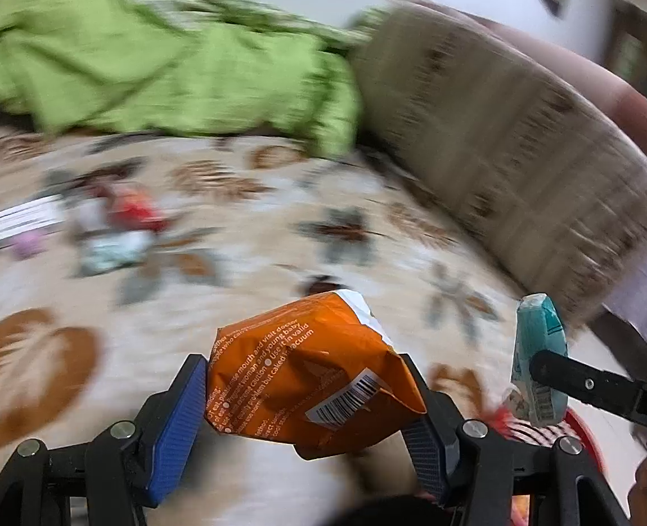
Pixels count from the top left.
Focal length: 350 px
Between the bed @ x=243, y=290 and point x=526, y=334, the one that comes first in depth is point x=526, y=334.
The camera is separated from point x=163, y=271 by 31.2 cm.
The distance from the camera to the orange snack bag @ x=306, y=391 is 9.5 cm.
The distance from the camera to point x=441, y=427 comes out to 7.6 cm.
In camera coordinates, point x=167, y=355 has a depth of 24.0 cm.
For point x=542, y=315 versus point x=575, y=151, closer to the camera is point x=542, y=315.
Going straight from the orange snack bag @ x=306, y=391 to the bed @ x=243, y=290 covers 24.6 cm.
Going straight from point x=167, y=355 to point x=526, y=334 covers 23.8 cm.
